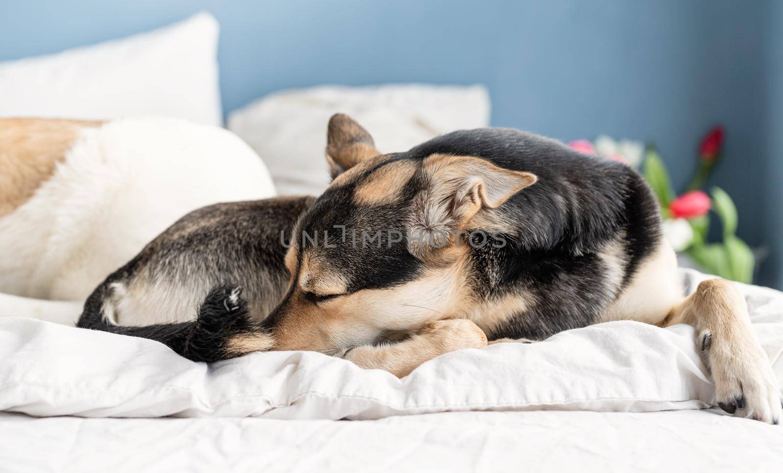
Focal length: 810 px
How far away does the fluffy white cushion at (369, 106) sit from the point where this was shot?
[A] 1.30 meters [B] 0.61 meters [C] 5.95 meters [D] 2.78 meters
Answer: [A] 1.30 meters
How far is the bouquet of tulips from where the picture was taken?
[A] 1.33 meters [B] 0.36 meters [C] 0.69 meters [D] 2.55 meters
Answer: [A] 1.33 meters
